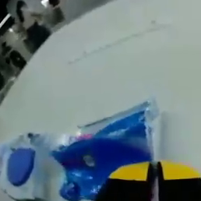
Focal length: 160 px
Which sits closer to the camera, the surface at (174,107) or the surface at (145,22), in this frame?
the surface at (174,107)
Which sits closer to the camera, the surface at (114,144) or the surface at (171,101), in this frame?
the surface at (114,144)
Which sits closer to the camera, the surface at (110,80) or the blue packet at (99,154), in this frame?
the blue packet at (99,154)
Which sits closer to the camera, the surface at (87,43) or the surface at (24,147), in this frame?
the surface at (24,147)
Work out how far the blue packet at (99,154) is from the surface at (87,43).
39.5 cm
